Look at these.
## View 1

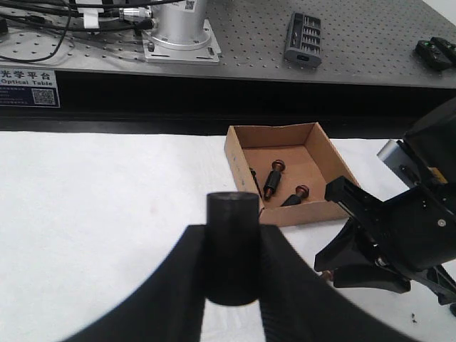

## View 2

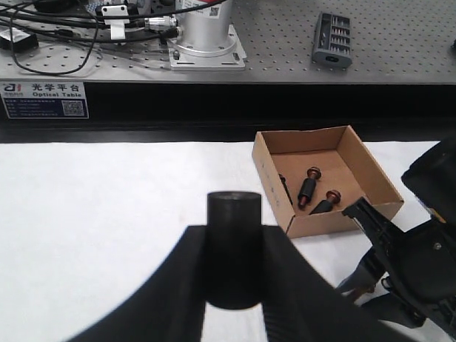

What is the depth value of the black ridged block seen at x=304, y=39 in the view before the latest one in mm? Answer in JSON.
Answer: {"answer_mm": 690}
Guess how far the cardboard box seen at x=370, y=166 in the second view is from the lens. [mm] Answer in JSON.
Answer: {"answer_mm": 500}
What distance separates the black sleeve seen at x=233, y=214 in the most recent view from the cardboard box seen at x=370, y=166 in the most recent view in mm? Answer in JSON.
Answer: {"answer_mm": 439}
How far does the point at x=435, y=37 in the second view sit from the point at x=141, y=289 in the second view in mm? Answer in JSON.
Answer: {"answer_mm": 915}
